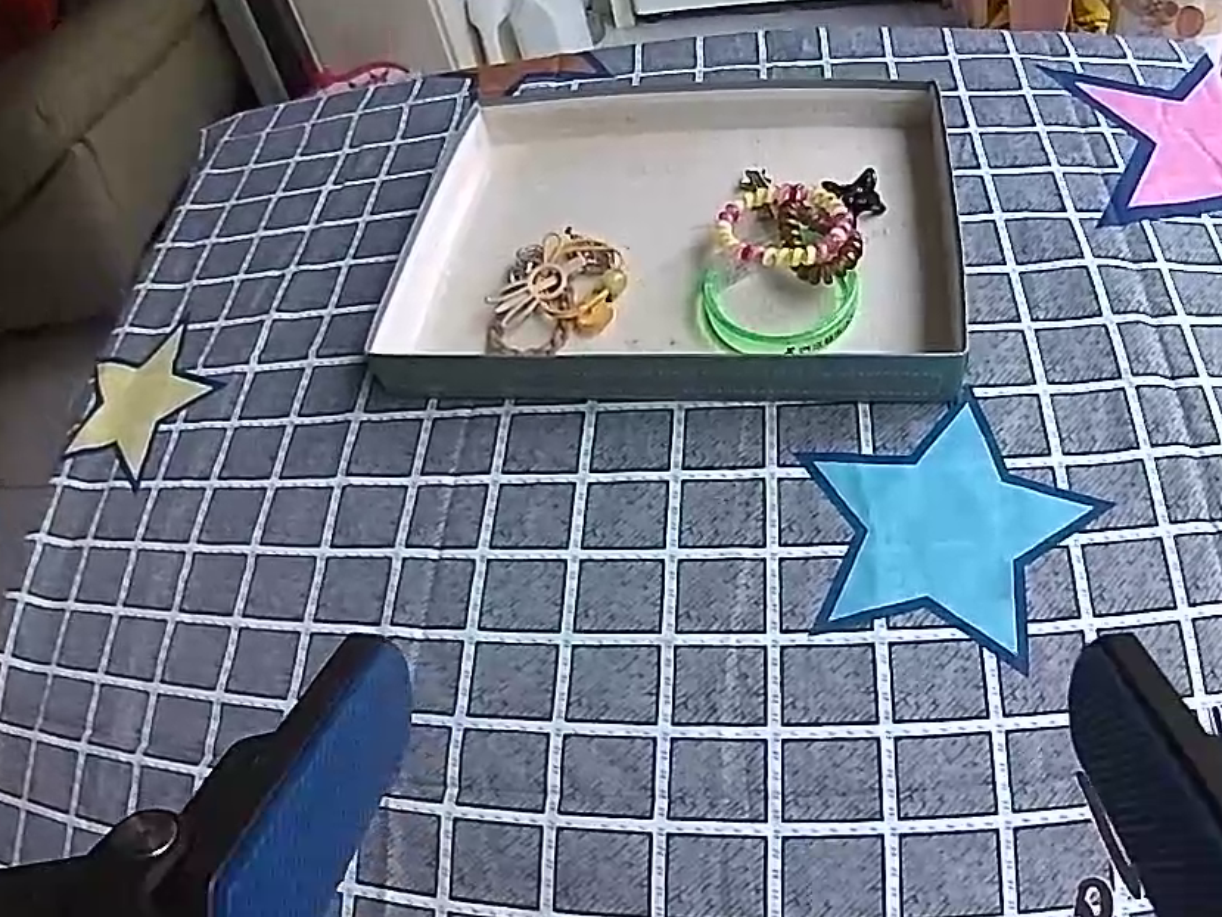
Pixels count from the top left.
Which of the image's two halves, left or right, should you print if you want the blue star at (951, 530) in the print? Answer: Right
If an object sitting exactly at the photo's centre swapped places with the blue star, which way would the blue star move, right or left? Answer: Left
